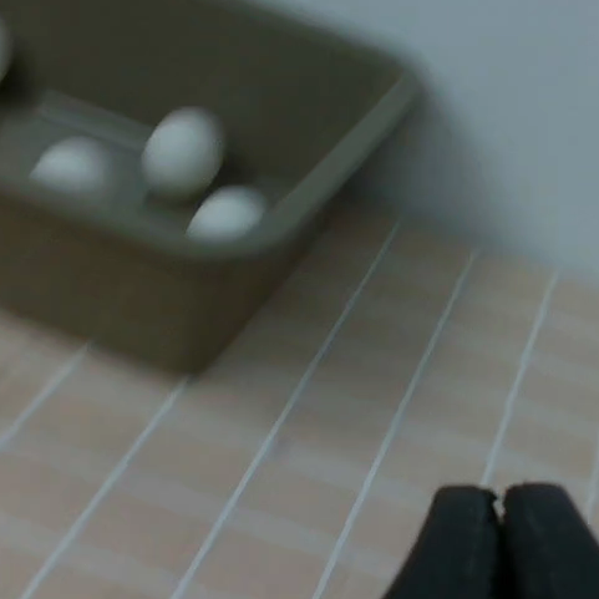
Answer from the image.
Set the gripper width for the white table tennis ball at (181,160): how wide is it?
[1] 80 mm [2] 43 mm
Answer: 2
